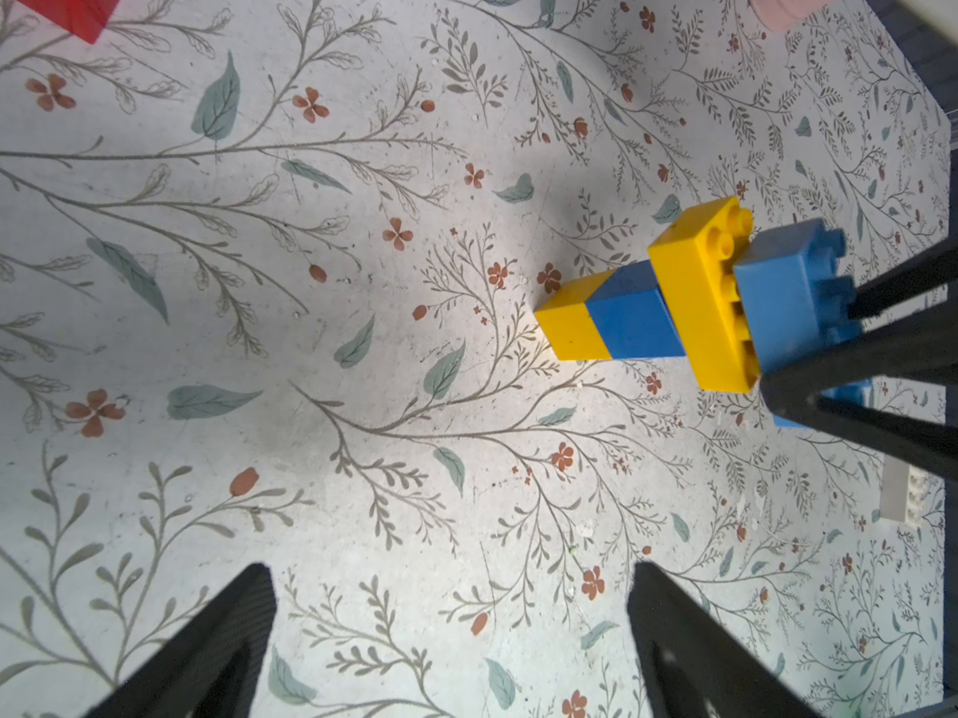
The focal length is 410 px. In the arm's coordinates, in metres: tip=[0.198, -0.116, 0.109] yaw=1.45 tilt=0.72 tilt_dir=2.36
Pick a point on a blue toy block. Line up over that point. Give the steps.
Blue toy block: pixel (627, 307)
Where the gripper would land: (342, 490)
Gap right in the picture ~ 0.102 m
Gap up in the picture ~ 0.073 m
Picture right, in the arm's axes = (cos(yaw), sin(yaw)) = (cos(1.45), sin(1.45)) = (0.121, 0.993)
Picture up, in the arm's axes = (-sin(yaw), cos(yaw)) = (-0.993, 0.121)
Move = gap right * picture right + gap up * picture up = 0.102 * (0.121, 0.993) + 0.073 * (-0.993, 0.121) = (-0.060, 0.110) m
New position = tip + move = (0.198, -0.116) + (-0.060, 0.110) = (0.138, -0.006) m
Distance to move = sqrt((-0.060)**2 + 0.110**2) = 0.125 m
Lined up to begin with (within 0.02 m)? 0.125 >= 0.02, so no
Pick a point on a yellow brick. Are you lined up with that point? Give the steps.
Yellow brick: pixel (696, 250)
Where the gripper would land: (342, 490)
Gap right in the picture ~ 0.078 m
Gap up in the picture ~ 0.080 m
Picture right, in the arm's axes = (cos(yaw), sin(yaw)) = (cos(1.45), sin(1.45)) = (0.121, 0.993)
Picture up, in the arm's axes = (-sin(yaw), cos(yaw)) = (-0.993, 0.121)
Move = gap right * picture right + gap up * picture up = 0.078 * (0.121, 0.993) + 0.080 * (-0.993, 0.121) = (-0.070, 0.087) m
New position = tip + move = (0.198, -0.116) + (-0.070, 0.087) = (0.128, -0.029) m
Distance to move = sqrt((-0.070)**2 + 0.087**2) = 0.112 m
Lined up (within 0.02 m)? 0.112 >= 0.02, so no
